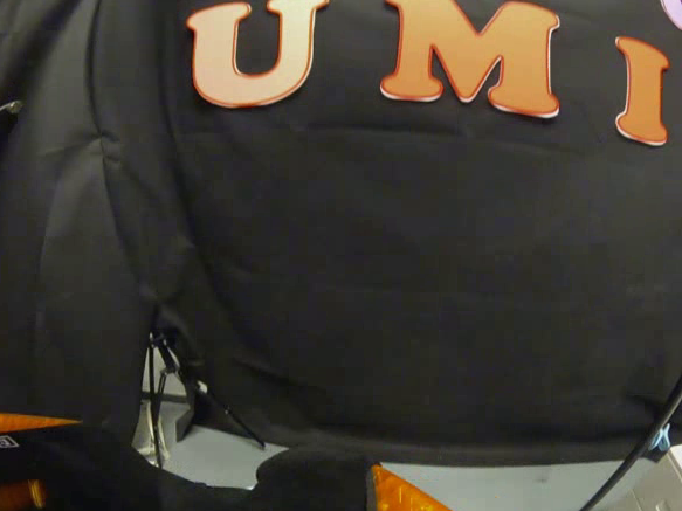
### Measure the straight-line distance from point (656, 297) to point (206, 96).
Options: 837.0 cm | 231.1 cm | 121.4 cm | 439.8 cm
121.4 cm

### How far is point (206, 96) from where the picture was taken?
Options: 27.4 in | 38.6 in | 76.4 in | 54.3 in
27.4 in

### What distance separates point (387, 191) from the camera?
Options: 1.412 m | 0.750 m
0.750 m

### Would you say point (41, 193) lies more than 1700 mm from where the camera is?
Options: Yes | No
No

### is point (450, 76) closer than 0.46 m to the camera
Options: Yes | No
No

